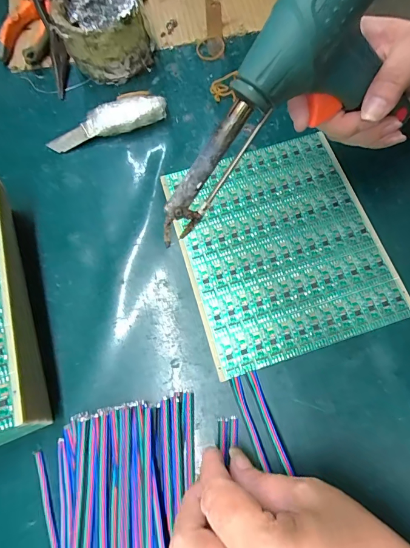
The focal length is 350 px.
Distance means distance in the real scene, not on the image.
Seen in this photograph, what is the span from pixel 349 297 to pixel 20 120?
36.9 cm

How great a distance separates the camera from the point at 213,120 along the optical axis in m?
0.352

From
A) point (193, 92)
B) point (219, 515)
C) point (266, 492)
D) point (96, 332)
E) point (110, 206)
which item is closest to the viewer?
point (219, 515)

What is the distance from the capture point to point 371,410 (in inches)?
9.84

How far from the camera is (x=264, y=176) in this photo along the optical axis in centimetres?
32.6

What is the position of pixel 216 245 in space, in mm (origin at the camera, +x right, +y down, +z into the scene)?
(11, -25, 307)

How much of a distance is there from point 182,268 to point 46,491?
18.3cm

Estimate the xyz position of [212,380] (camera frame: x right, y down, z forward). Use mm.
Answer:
(7, 80, 272)

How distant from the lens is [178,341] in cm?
28.5

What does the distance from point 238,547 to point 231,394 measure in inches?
4.42

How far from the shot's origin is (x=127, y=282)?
12.02 inches

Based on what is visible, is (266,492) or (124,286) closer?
(266,492)

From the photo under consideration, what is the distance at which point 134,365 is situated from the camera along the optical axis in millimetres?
282

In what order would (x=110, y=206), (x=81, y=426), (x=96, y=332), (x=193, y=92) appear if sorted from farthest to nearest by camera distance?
(x=193, y=92), (x=110, y=206), (x=96, y=332), (x=81, y=426)

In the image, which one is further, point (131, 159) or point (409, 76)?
point (131, 159)

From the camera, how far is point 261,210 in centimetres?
31.5

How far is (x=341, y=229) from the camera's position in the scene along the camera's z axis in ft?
0.984

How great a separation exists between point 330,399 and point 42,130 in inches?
14.57

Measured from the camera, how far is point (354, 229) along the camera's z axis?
29.9cm

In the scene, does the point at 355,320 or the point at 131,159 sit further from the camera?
the point at 131,159

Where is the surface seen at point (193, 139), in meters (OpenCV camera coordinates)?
(-0.011, -0.134, 0.350)

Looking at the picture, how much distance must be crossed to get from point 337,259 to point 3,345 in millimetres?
256

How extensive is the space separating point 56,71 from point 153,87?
0.107m
